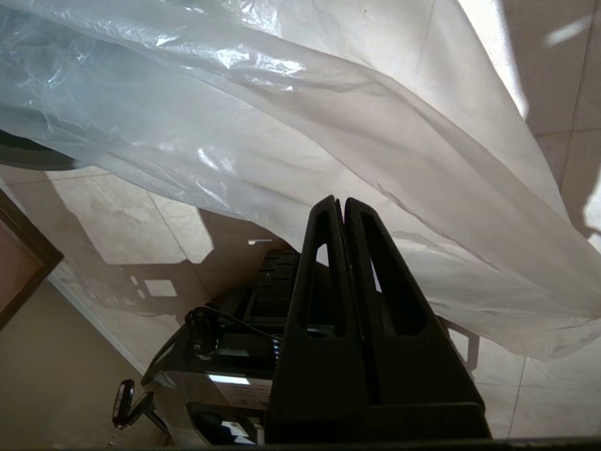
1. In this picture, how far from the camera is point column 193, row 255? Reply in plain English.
From where the picture was taken, point column 193, row 255 is about 76.6 centimetres away.
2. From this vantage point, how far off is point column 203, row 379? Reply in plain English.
By my estimate, point column 203, row 379 is 52.5 centimetres from the camera.
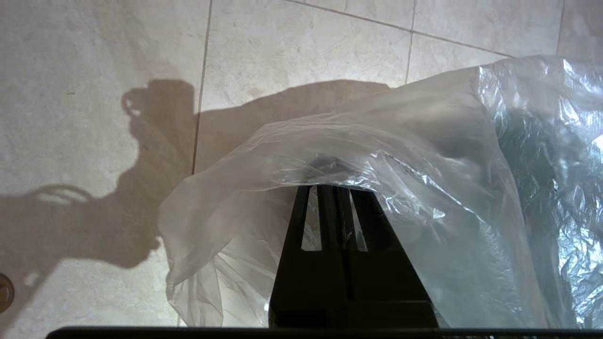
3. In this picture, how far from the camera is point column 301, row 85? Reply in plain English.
From where the picture was taken, point column 301, row 85 is about 45.4 centimetres away.
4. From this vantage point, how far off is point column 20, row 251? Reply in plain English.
By my estimate, point column 20, row 251 is 37.8 centimetres from the camera.
